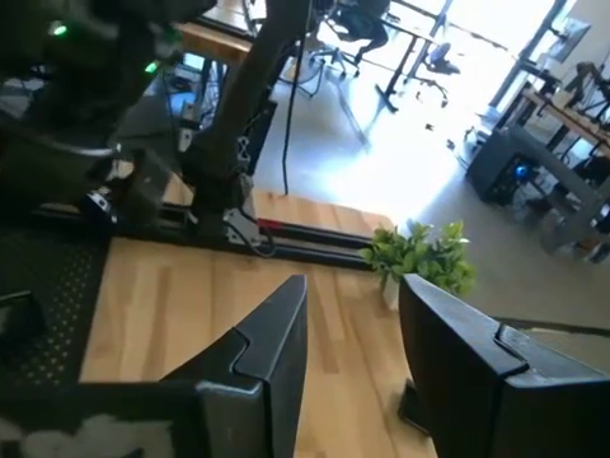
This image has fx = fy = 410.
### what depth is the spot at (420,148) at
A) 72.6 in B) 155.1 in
B

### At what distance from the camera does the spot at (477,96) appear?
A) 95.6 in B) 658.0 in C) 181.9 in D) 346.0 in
C

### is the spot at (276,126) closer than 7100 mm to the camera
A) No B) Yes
B

